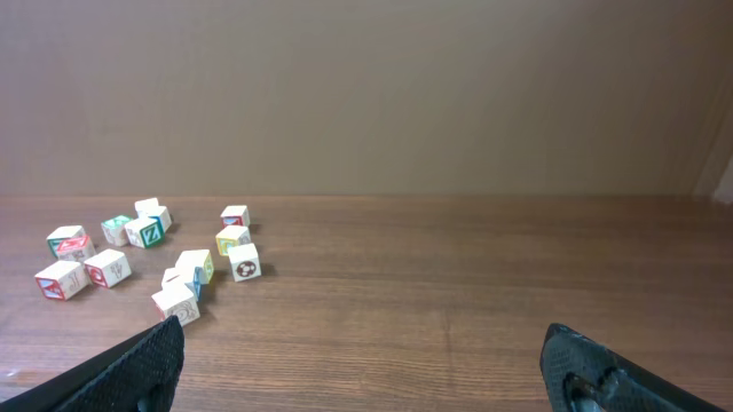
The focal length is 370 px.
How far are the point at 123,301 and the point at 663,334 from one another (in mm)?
538

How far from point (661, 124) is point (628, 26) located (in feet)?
0.527

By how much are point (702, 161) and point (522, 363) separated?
0.521 meters

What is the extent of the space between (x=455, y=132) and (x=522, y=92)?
11.2cm

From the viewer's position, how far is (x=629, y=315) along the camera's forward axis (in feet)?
1.179

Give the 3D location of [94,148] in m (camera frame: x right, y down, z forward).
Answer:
(-0.458, -0.097, 0.628)

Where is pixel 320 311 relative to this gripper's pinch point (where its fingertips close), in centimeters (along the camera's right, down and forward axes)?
(-4.3, 7.3, 28.1)

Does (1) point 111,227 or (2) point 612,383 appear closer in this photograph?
(2) point 612,383

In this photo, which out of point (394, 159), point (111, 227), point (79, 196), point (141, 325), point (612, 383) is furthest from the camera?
point (79, 196)

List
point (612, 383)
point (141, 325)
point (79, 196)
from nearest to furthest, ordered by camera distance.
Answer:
1. point (612, 383)
2. point (141, 325)
3. point (79, 196)

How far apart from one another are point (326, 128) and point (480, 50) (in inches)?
9.99

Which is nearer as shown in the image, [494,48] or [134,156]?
[494,48]

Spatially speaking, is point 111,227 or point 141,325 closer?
point 141,325

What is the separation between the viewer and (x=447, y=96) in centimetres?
55.9

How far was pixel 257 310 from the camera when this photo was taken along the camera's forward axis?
0.380 m

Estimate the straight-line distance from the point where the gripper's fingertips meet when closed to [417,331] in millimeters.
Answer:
271

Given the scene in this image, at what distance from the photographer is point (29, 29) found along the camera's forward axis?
1.796 ft

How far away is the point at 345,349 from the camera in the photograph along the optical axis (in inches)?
13.05

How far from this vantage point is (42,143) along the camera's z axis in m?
0.630

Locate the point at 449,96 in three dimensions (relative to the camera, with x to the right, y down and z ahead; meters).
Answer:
(0.131, -0.164, 0.559)

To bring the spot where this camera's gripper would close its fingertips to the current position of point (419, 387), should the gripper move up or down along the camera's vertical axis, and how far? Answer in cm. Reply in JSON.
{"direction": "down", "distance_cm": 11.0}

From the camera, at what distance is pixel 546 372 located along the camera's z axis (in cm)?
9.3

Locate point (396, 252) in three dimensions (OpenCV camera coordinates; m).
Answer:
(0.043, 0.060, 0.472)

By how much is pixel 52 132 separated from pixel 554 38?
80.6 centimetres

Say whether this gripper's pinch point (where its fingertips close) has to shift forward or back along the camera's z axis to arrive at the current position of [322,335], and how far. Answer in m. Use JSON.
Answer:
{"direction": "forward", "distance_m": 0.252}

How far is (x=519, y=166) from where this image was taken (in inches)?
23.74

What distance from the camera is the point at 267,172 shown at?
633 mm
